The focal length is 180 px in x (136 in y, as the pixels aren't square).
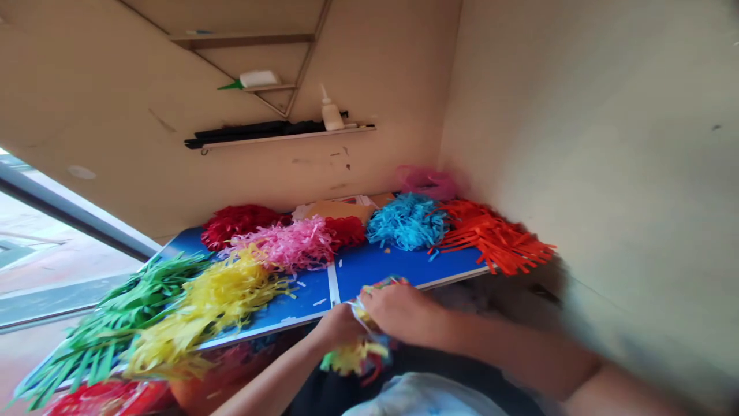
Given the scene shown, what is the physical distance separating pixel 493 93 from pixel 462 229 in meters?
0.608

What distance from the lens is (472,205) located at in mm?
654

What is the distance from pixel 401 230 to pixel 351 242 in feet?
0.573

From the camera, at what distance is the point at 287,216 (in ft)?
2.532

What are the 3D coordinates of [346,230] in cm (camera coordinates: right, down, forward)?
(-9.9, 10.8, 64.4)

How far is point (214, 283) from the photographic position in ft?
1.419

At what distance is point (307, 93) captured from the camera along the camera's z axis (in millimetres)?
553

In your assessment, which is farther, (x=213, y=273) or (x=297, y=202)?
(x=297, y=202)

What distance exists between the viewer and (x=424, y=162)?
2.813 ft

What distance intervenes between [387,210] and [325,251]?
10.49 inches

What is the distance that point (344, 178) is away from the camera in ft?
2.684

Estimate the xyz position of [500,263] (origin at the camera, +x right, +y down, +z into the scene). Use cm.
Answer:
(33.9, 19.8, 48.7)

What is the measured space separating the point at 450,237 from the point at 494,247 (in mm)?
123

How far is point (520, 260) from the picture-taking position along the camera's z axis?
0.490 m

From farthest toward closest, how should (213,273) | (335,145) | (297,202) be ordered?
(297,202), (335,145), (213,273)

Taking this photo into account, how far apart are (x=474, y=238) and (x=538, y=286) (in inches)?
11.14

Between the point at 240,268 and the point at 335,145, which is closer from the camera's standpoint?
the point at 240,268

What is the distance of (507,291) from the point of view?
0.640 m

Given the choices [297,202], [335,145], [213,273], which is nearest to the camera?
[213,273]

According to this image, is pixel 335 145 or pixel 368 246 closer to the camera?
pixel 368 246

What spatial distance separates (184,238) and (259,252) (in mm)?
418

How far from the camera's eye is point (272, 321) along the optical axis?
411 millimetres

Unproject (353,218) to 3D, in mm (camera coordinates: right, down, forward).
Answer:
(-80, 55, 691)
